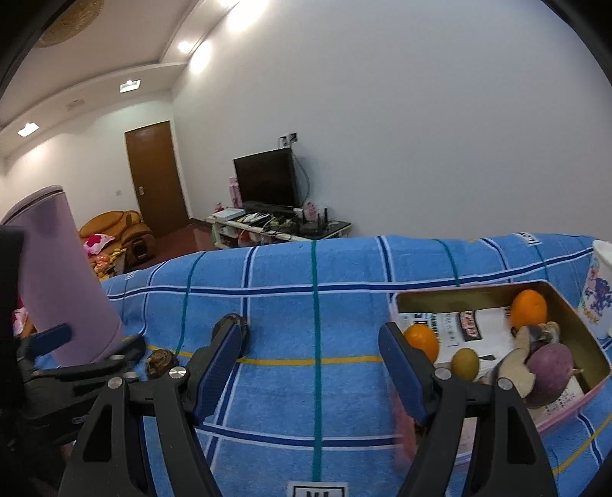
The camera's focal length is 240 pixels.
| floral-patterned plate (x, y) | no floral-patterned plate in this image |
| closer one (point (174, 268), the box at pixel (459, 296)) | box at pixel (459, 296) |
| point (177, 208) depth (centimeters) | 381 |
| point (485, 400) range from camera (centimeters) | 6 |
